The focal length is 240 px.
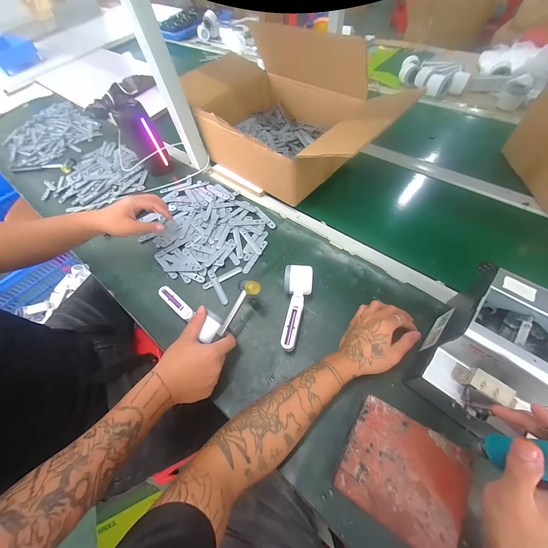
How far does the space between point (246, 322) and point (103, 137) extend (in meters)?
0.954

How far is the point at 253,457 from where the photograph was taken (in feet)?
1.051

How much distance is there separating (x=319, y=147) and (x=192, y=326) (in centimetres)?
40.3

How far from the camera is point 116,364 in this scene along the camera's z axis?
1.721 ft

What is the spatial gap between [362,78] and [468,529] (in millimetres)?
823

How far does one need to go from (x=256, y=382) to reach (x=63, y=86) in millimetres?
1817

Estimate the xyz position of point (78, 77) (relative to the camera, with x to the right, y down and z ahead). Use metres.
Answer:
(-1.056, -1.058, 1.297)

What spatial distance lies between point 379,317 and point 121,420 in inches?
15.91

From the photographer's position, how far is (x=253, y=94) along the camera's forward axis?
74.9 centimetres

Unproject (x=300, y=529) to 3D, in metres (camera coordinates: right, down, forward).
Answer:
(0.050, 0.481, 0.452)

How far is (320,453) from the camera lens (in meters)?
0.373

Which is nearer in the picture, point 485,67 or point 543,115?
point 543,115

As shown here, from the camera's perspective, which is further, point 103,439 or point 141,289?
point 141,289

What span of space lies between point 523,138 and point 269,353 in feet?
2.682

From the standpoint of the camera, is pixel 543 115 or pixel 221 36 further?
pixel 221 36

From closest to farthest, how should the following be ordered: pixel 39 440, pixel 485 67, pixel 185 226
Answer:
pixel 39 440 < pixel 185 226 < pixel 485 67

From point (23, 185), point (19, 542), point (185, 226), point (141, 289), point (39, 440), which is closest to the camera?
point (19, 542)

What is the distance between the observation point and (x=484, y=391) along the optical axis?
0.997 feet

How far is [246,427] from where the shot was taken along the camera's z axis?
1.103 ft

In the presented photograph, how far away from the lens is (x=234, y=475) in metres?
0.308

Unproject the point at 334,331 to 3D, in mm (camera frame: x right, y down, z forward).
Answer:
(118, 112, 468)

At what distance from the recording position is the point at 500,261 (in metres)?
0.637

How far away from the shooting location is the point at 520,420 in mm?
263
